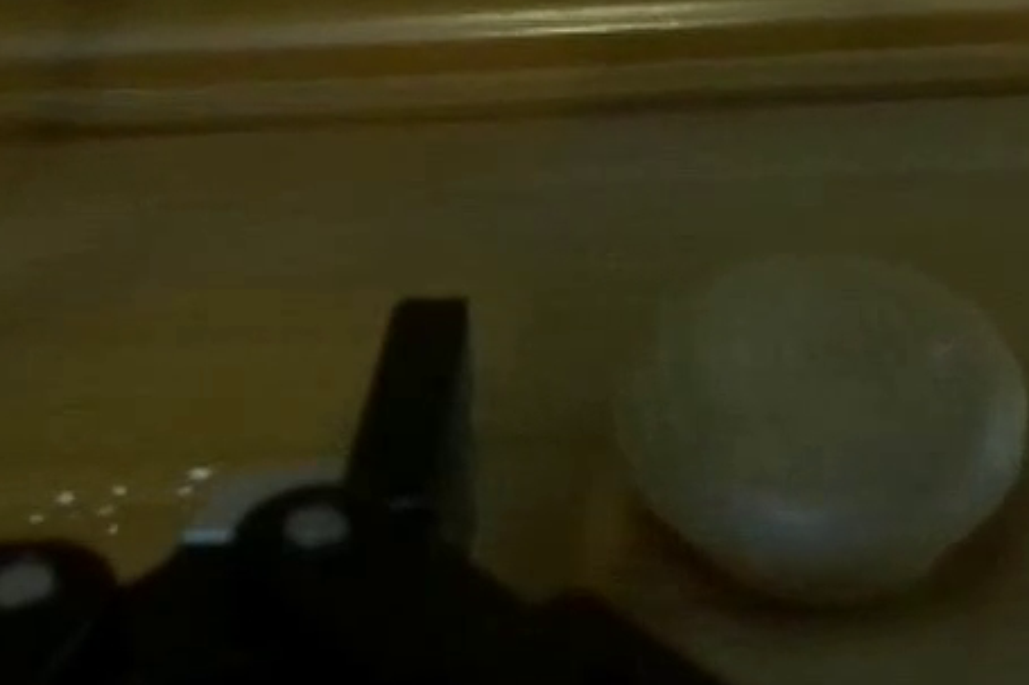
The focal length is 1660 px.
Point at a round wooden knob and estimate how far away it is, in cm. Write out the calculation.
Location: (831, 428)
Opposite edges: (649, 329), (992, 516)
Size in the image = √((992 − 649)² + (516 − 329)²) = 391 px
Real size ≈ 4.2 cm
Distance from the camera = focal length × real size / size in the image = 1660 × 4.2 / 391 = 17.8 cm
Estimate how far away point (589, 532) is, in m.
0.190
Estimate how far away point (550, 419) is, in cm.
20.4
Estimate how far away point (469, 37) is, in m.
0.256
